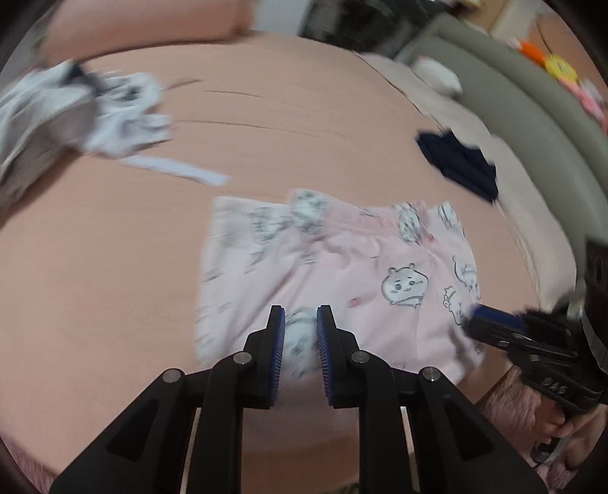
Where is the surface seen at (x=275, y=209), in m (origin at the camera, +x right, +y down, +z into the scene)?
(-0.021, -0.035, 0.190)

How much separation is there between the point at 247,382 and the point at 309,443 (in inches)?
3.48

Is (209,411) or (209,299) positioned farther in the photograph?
(209,299)

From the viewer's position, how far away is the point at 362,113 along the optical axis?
368 mm

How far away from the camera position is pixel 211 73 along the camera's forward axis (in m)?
0.31

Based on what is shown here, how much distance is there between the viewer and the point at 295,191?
0.21m

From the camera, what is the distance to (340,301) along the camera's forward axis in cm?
16.3

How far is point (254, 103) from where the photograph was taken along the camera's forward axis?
0.28 meters

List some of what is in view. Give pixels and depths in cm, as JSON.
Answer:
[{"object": "pink pajama garment", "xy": [342, 281], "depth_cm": 17.2}, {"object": "navy garment", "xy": [459, 163], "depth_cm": 34.6}, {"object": "pink bed sheet", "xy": [114, 265], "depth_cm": 12.5}]

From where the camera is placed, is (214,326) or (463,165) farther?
(463,165)

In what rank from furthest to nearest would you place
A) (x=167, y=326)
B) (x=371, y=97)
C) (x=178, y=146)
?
(x=371, y=97) > (x=178, y=146) > (x=167, y=326)

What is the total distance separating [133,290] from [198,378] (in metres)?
0.09

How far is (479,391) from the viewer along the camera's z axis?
0.16 meters

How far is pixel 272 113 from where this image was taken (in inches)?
10.81

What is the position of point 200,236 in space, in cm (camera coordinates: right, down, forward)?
(-7.2, -1.2, 15.8)

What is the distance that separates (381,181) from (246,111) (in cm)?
19.4

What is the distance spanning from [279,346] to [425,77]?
125.3 centimetres

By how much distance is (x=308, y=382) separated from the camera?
13.1 centimetres
